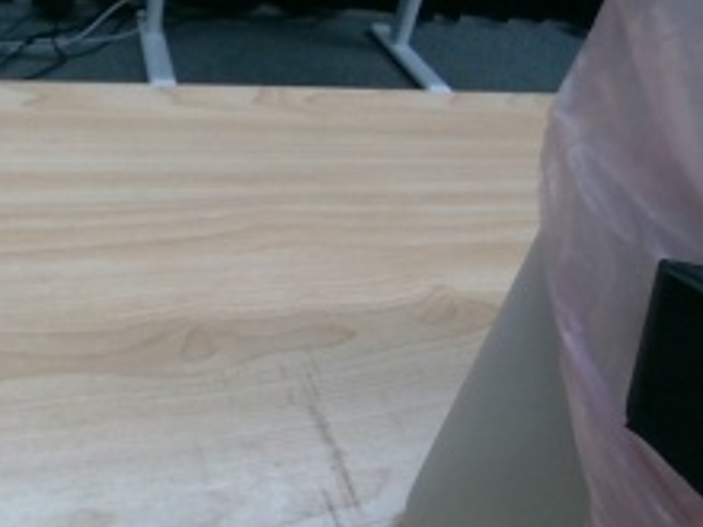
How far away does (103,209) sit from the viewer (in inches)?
10.81

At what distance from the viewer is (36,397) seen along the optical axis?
19.8 cm

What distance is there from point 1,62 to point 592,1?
6.781ft

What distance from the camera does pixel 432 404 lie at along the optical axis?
0.242 metres

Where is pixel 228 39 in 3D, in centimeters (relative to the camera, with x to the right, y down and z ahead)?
(-36.8, -66.3, 203.3)

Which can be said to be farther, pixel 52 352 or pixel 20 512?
pixel 52 352

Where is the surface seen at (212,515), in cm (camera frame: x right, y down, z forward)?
(-3.8, 7.0, 18.6)

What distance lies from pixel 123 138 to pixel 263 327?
0.435 feet

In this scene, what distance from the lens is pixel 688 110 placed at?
8.9 centimetres

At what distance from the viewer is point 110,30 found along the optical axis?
1.895 m

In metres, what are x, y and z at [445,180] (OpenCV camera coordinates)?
(0.045, -0.041, 0.360)

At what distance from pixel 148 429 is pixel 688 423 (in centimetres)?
15.5

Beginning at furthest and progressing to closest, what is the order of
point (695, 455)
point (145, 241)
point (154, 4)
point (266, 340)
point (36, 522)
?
point (154, 4)
point (145, 241)
point (266, 340)
point (36, 522)
point (695, 455)

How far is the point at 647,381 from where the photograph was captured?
0.093m

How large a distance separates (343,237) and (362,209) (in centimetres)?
2.6

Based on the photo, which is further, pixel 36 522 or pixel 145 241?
pixel 145 241

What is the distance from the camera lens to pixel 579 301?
105mm

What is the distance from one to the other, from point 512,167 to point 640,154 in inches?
11.72

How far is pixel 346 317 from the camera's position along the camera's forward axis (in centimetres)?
26.3

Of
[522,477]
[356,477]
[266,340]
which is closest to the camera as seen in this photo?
[522,477]

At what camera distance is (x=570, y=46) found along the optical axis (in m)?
2.609
